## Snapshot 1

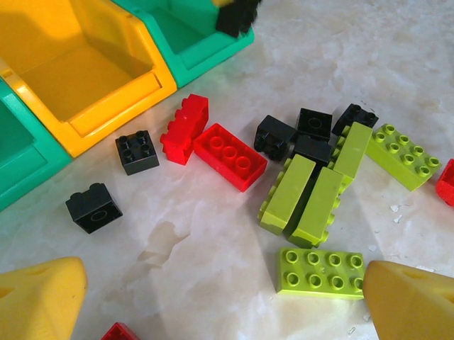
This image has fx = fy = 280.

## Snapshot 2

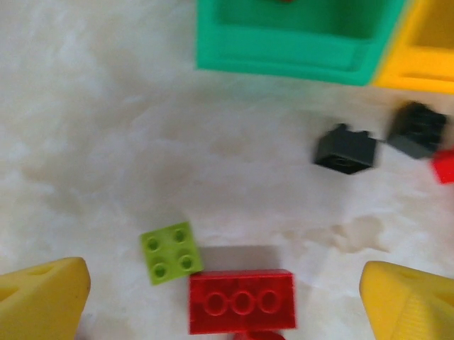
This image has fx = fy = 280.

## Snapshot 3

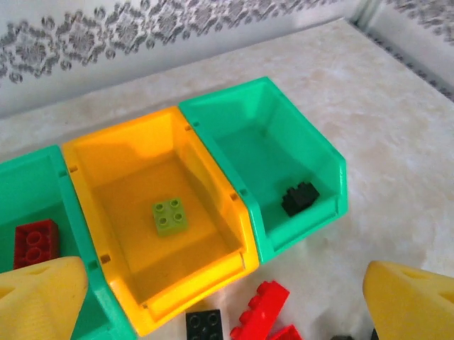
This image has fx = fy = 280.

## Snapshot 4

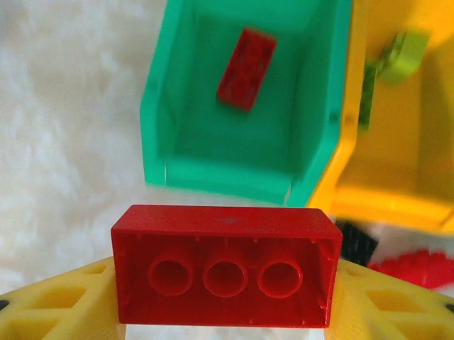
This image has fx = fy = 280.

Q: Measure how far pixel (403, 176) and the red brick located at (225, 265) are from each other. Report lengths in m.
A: 0.233 m
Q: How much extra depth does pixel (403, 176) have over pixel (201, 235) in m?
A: 0.172 m
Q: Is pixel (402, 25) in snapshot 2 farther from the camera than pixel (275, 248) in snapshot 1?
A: nope
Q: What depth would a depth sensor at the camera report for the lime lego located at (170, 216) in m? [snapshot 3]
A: 0.288 m
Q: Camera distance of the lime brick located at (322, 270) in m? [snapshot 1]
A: 0.204 m
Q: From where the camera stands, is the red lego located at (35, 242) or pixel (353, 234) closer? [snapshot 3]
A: the red lego located at (35, 242)
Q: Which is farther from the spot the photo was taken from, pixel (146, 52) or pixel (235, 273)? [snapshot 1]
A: pixel (146, 52)
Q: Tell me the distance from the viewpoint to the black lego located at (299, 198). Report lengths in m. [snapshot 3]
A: 0.307 m
